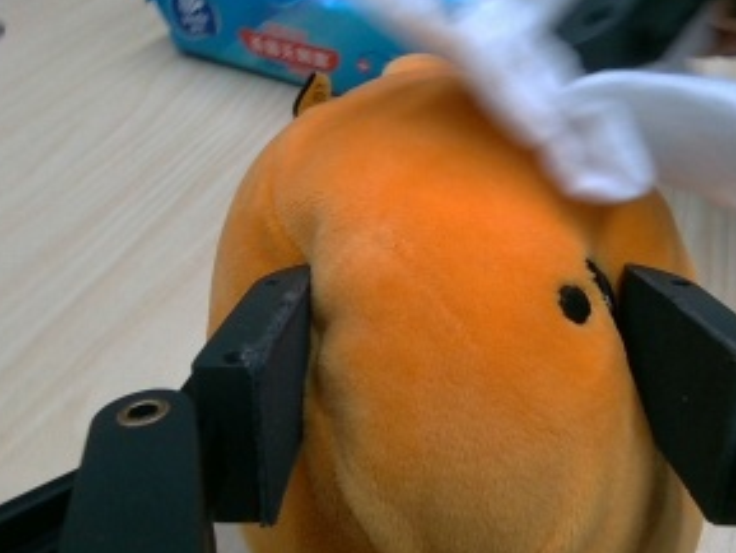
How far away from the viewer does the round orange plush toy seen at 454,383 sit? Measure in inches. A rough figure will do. about 3 inches
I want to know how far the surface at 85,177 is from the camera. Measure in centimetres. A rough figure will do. about 27 centimetres
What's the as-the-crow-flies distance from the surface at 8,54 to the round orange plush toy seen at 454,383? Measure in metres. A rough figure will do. about 0.39 metres
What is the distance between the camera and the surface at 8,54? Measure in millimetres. about 354 millimetres
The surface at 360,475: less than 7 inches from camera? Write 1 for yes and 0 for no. 1
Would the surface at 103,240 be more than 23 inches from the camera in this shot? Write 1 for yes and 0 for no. 0
